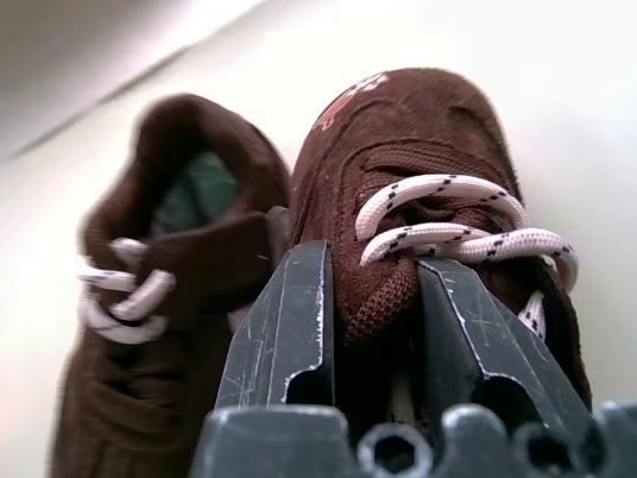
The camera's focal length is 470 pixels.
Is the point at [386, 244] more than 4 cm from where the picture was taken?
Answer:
yes
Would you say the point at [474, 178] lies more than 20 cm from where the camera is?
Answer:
no
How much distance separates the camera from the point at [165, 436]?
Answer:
13.9 cm
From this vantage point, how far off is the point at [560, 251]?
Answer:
9.0 cm
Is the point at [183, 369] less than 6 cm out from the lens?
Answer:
no
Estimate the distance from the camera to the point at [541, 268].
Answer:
9.2 cm
